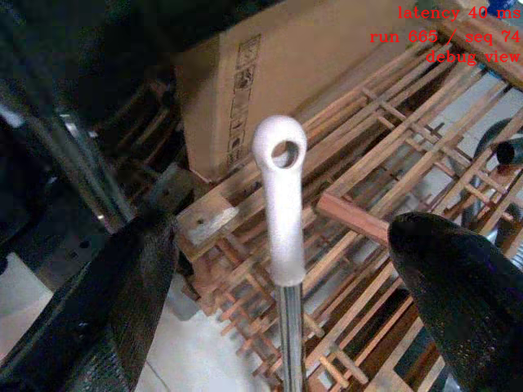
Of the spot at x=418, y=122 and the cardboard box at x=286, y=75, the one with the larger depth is the spot at x=418, y=122.
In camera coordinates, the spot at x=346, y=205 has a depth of 0.294 m.
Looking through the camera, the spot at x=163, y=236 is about 0.086 m away.
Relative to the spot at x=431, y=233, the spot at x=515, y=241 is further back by 0.233 m.
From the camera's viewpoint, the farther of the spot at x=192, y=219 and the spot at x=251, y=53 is the spot at x=192, y=219.
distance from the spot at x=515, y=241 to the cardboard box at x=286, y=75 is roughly 0.270 m
